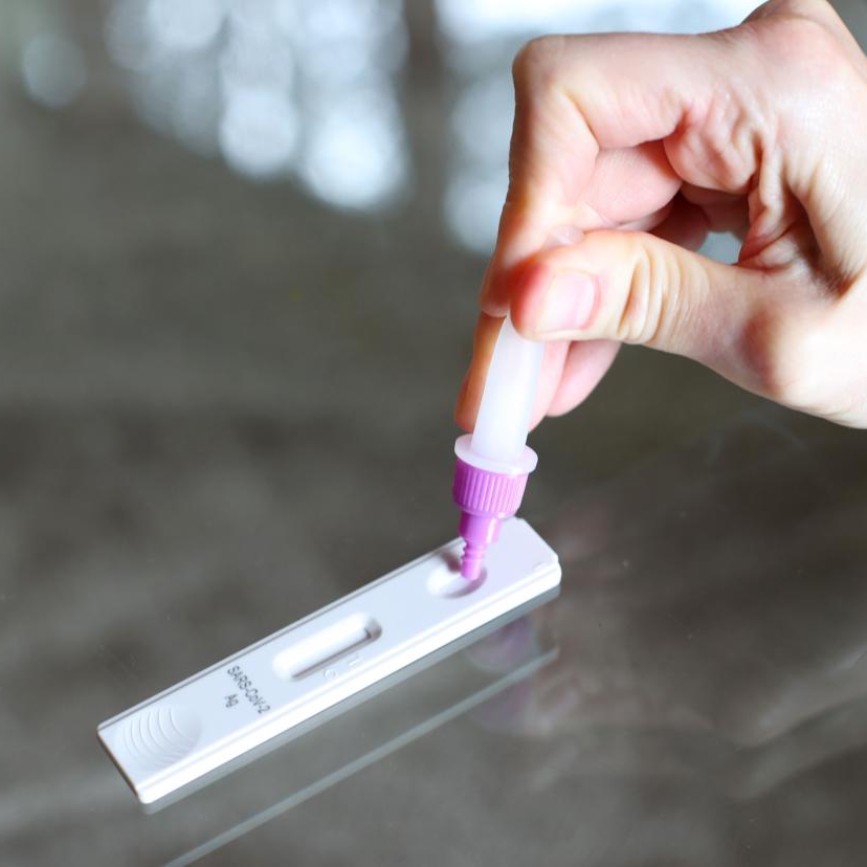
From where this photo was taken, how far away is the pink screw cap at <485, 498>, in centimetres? 26.1 centimetres.
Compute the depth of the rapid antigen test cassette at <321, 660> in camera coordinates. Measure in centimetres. The depth is 26.6 centimetres.
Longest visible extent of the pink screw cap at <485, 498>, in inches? I make the pink screw cap at <485, 498> about 0.6 inches.
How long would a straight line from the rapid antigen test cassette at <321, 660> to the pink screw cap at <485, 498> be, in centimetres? I'd say 3.2 centimetres.
